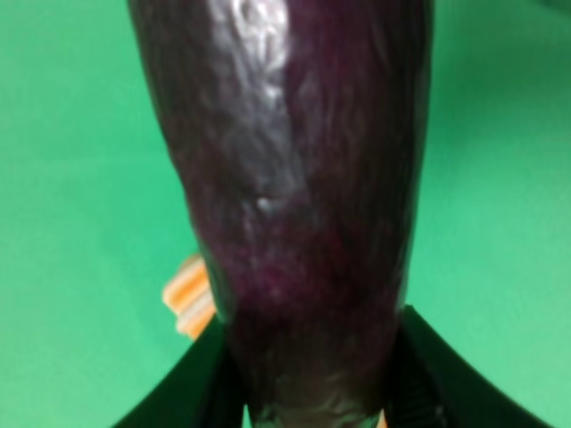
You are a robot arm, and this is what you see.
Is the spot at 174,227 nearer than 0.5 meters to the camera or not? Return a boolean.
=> true
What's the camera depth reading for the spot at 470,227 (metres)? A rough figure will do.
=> 0.31 meters
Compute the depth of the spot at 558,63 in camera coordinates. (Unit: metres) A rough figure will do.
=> 0.30 meters
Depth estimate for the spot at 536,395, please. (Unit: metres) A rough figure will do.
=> 0.30 meters
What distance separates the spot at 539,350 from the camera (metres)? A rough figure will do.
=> 0.30 meters
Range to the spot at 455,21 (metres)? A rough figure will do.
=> 0.31 meters
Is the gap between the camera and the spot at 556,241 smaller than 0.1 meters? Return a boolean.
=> false
